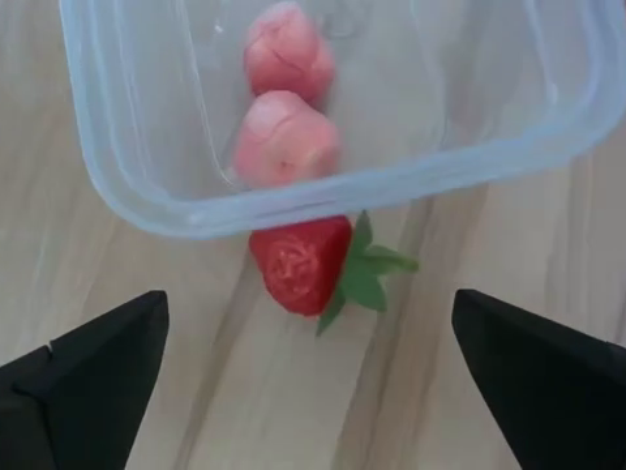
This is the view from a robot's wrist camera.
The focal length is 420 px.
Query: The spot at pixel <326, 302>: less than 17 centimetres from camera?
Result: Yes.
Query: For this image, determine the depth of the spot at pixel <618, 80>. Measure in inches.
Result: Roughly 3.7 inches.
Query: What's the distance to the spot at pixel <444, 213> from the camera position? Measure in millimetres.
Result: Roughly 143 millimetres.
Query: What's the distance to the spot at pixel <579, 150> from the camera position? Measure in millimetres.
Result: Roughly 93 millimetres.
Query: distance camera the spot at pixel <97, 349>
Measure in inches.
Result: Roughly 2.8 inches.
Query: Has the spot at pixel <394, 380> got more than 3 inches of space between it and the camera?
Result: Yes.
